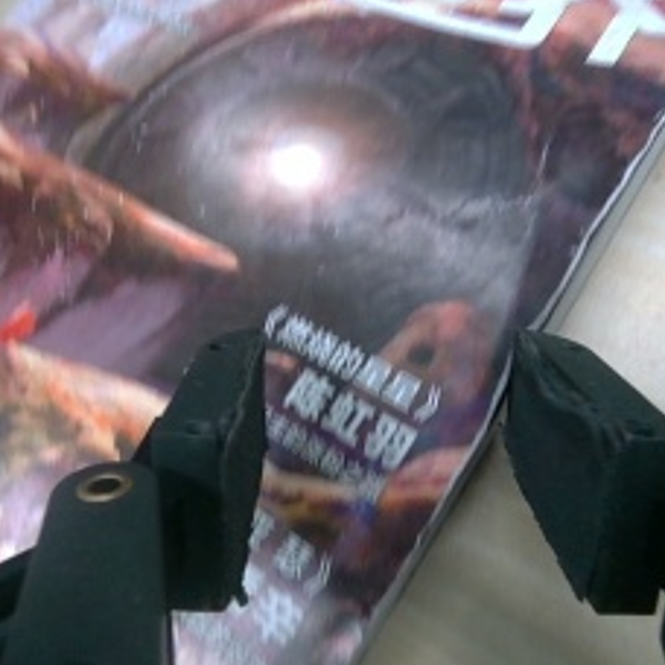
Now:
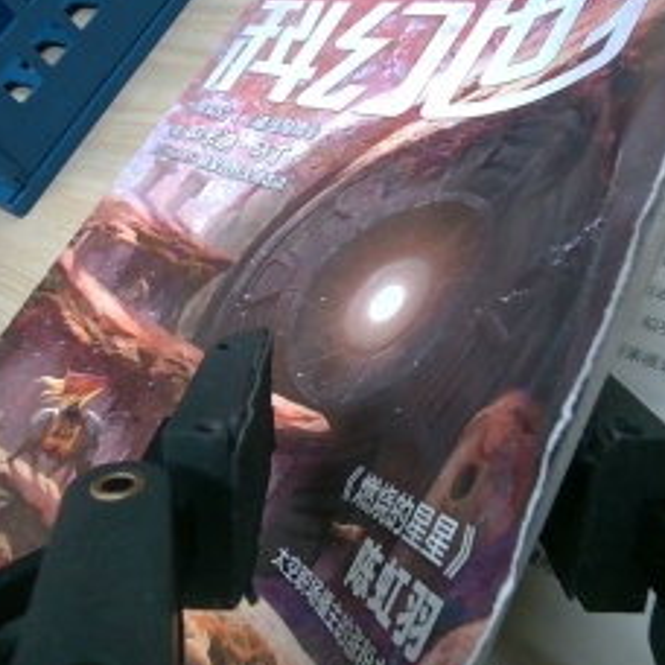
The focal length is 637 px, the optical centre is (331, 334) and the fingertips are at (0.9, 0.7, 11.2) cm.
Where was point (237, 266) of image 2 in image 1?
[135, 99]
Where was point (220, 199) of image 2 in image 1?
[121, 36]
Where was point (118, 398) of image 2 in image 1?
out of view
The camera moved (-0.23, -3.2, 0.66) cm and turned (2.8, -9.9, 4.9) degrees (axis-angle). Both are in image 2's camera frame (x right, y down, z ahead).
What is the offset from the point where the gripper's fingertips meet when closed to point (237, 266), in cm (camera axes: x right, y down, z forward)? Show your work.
Match in image 1: (135, 99)
Lens distortion: small
Without the rotation = (135, 99) rotated by (-2.8, 9.9, -4.9) degrees = (236, 154)
Parallax in y = 154 - 266 = -112 px
Pixels from centre = 154 - 334 = -180 px
Depth = (focal length * move down - pixels from centre * move ahead) / parallax = (637 * (-3.2) - (-180) * 0.66) / (-112) = (-2038.4 - (-118.8)) / (-112) = -1919.6 / (-112) = 17.1 cm
Right of the camera = (x - centre x) * depth / focal length = (237 - 331) * 17.1 / 637 = -2.5 cm
Down from the camera = (y - centre y) * depth / focal length = (266 - 334) * 17.1 / 637 = -1.8 cm
From the fingertips = (right, down, depth) - fingertips = (-2.5, -1.8, 17.1) - (0.9, 0.7, 11.2) = (-3.4, -2.5, 5.9) cm
If I closed now, would that point be between the fingertips? no
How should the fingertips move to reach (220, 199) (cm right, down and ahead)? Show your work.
Match in image 1: (121, 36)
Lens distortion: small
Without the rotation = (121, 36) rotated by (-2.8, 9.9, -4.9) degrees = (219, 98)
Parallax in y = 98 - 199 = -101 px
Pixels from centre = 98 - 334 = -236 px
Depth = (focal length * move down - pixels from centre * move ahead) / parallax = (637 * (-3.2) - (-236) * 0.66) / (-101) = (-2038.4 - (-155.76)) / (-101) = -1882.64 / (-101) = 18.6 cm
Right of the camera = (x - centre x) * depth / focal length = (220 - 331) * 18.6 / 637 = -3.2 cm
Down from the camera = (y - centre y) * depth / focal length = (199 - 334) * 18.6 / 637 = -3.9 cm
From the fingertips = (right, down, depth) - fingertips = (-3.2, -3.9, 18.6) - (0.9, 0.7, 11.2) = (-4.1, -4.6, 7.4) cm
If I closed now, would that point be between the fingertips? no
